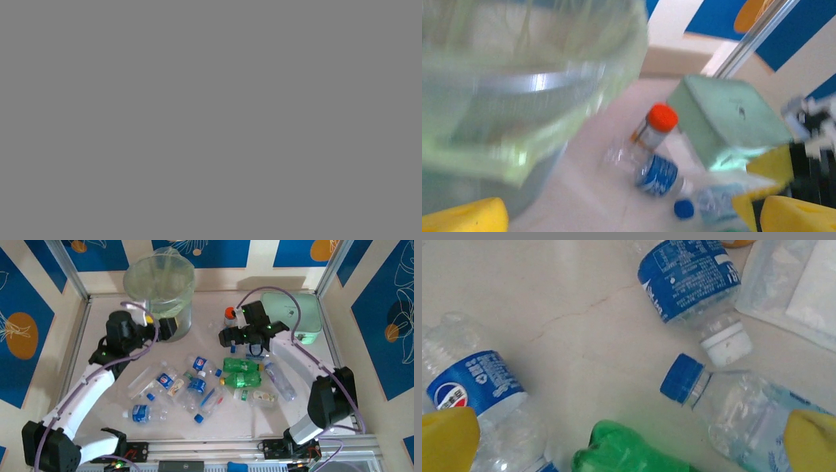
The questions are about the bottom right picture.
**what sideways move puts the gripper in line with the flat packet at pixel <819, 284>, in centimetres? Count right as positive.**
14.6

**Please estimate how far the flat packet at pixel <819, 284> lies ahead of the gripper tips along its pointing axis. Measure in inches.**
6.1

